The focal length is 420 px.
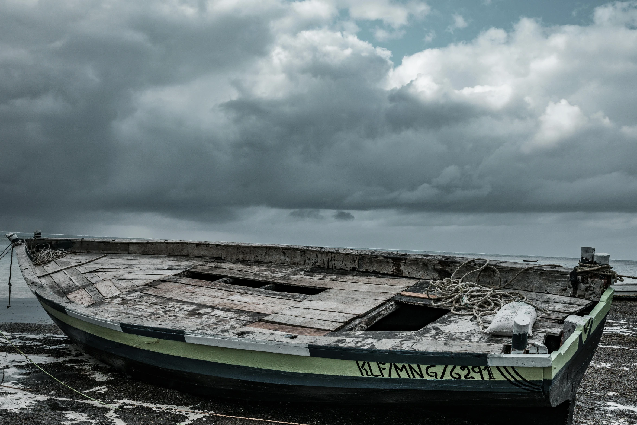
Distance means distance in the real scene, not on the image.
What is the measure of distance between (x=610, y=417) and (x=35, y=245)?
11496mm

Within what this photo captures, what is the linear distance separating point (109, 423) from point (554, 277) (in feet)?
16.0

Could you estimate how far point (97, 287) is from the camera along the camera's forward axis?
6273 millimetres

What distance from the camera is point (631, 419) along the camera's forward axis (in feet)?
16.3

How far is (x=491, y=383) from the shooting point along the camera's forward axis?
2885 mm

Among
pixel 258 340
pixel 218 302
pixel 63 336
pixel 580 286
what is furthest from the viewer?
pixel 63 336

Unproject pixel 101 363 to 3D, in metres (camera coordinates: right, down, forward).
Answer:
(-3.18, 2.21, 6.23)

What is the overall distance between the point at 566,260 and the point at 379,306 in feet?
290

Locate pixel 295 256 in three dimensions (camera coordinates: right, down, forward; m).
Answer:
(-0.40, 0.74, 7.17)

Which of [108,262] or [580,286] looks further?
[108,262]

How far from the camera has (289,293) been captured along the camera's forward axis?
536 cm

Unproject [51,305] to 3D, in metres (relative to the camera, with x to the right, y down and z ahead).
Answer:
(-3.67, 1.28, 5.84)

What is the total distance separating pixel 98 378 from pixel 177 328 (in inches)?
110

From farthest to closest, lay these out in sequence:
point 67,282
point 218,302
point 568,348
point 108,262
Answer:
point 108,262, point 67,282, point 218,302, point 568,348

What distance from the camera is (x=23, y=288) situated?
2142 cm

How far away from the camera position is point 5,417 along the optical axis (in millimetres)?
4535

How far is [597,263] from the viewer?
4371 mm

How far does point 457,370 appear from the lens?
2.93m

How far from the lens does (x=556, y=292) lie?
4504 mm

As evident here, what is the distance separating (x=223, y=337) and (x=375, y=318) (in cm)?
155

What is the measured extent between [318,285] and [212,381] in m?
1.98

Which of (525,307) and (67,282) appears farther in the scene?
(67,282)

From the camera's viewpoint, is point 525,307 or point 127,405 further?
point 127,405
